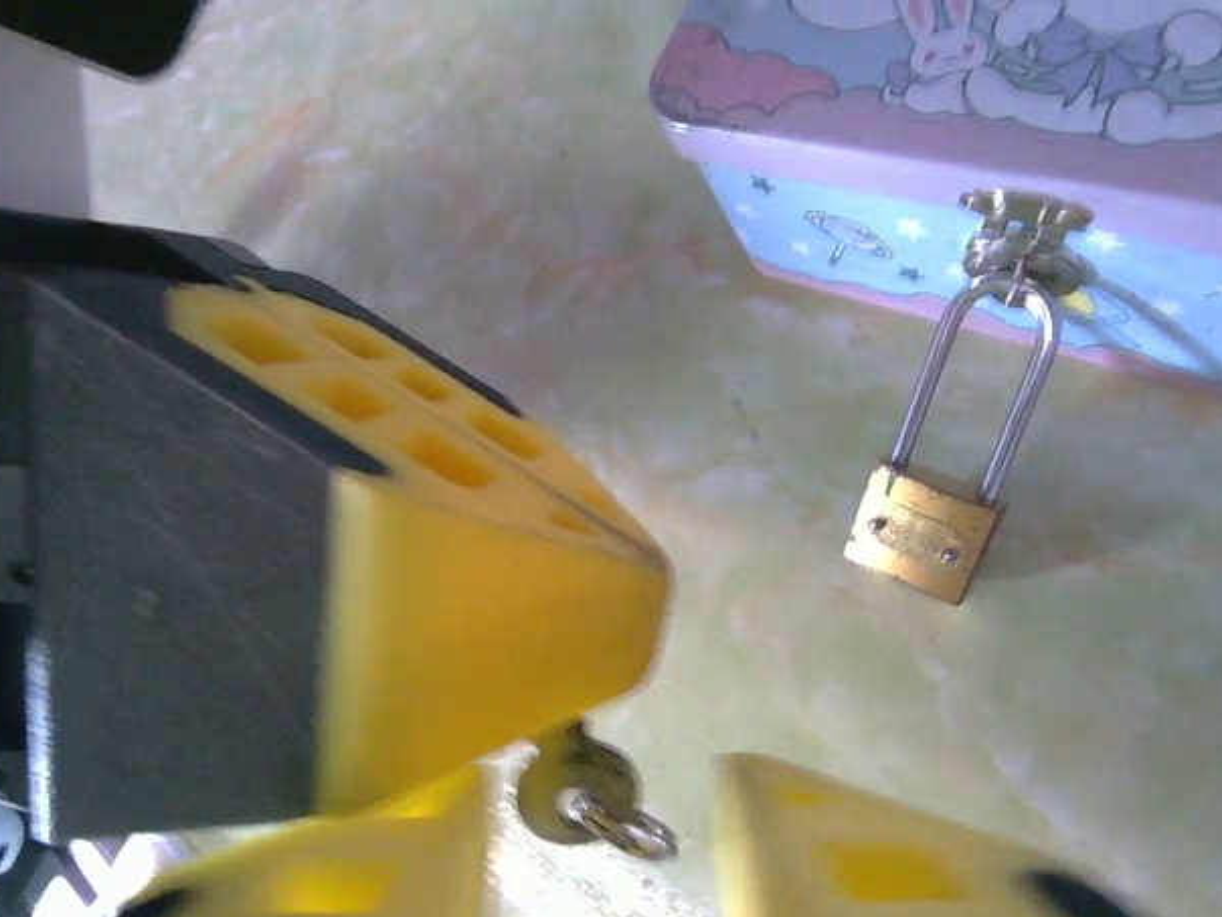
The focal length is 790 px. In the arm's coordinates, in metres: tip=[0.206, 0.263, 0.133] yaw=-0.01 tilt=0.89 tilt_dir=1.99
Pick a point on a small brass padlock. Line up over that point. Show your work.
Small brass padlock: pixel (923, 527)
Going straight down, the gripper lands at: (621, 794)
Error right in the picture ≈ 0.031 m
Error up in the picture ≈ 0.055 m
Picture right, in the arm's axes = (cos(yaw), sin(yaw)) = (cos(-0.01), sin(-0.01)) = (1.000, -0.010)
Picture up, in the arm's axes = (-sin(yaw), cos(yaw)) = (0.010, 1.000)
Move = error right × picture right + error up × picture up = 0.031 × (1.000, -0.010) + 0.055 × (0.010, 1.000) = (0.032, 0.055) m
Target = tip + move = (0.206, 0.263) + (0.032, 0.055) = (0.238, 0.318) m
Length of the move = √(0.032² + 0.055²) = 0.064 m
Lined up to begin with (within 0.02 m)? 0.064 ≥ 0.02, so no
